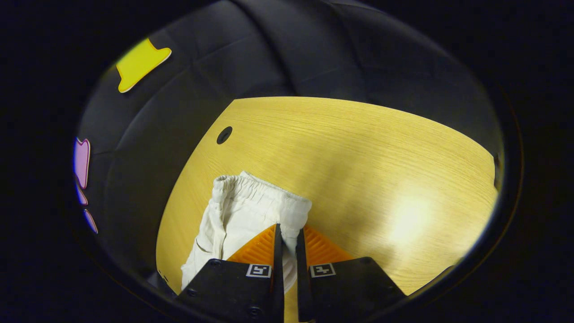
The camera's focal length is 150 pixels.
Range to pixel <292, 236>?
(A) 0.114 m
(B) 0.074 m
(A) 0.114 m
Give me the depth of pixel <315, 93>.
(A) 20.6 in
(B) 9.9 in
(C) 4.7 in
(A) 20.6 in
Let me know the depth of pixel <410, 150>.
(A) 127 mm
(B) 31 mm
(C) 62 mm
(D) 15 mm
(A) 127 mm
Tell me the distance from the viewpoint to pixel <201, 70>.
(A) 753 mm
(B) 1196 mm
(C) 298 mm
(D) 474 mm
(C) 298 mm
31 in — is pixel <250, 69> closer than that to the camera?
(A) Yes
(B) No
(A) Yes
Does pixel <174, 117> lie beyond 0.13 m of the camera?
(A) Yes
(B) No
(A) Yes
